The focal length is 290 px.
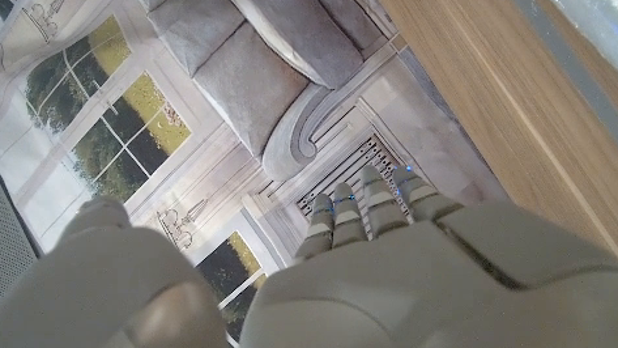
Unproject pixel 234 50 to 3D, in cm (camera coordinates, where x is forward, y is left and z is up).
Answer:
(53.4, 14.0, 21.2)

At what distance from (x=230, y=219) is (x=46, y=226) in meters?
0.418

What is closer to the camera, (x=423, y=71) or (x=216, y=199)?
(x=423, y=71)

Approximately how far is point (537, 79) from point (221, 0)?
1.717 feet

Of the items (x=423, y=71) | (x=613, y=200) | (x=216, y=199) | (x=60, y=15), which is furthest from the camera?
(x=60, y=15)

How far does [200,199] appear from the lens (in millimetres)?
566

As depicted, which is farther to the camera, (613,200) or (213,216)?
(213,216)

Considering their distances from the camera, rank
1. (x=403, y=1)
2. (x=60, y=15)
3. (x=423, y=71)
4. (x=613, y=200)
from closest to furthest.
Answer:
1. (x=613, y=200)
2. (x=403, y=1)
3. (x=423, y=71)
4. (x=60, y=15)

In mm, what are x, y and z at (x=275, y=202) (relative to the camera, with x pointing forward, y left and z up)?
(542, 64, -48)

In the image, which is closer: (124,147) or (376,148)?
(376,148)

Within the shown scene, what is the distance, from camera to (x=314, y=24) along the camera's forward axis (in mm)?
522

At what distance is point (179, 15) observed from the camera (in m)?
0.564

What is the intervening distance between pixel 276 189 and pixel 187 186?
18.3cm

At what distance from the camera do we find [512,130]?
13.98 inches

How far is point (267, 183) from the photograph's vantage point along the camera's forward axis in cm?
54.5

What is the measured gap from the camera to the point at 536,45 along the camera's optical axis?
24.5 cm

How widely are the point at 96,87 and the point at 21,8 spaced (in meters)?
0.317

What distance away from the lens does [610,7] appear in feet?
0.430

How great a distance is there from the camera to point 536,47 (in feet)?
0.806

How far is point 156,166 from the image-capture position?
0.574 m

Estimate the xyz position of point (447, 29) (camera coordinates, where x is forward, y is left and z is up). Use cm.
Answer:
(35.7, -16.9, 16.3)

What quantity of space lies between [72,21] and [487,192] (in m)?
0.921

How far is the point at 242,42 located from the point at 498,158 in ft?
1.518
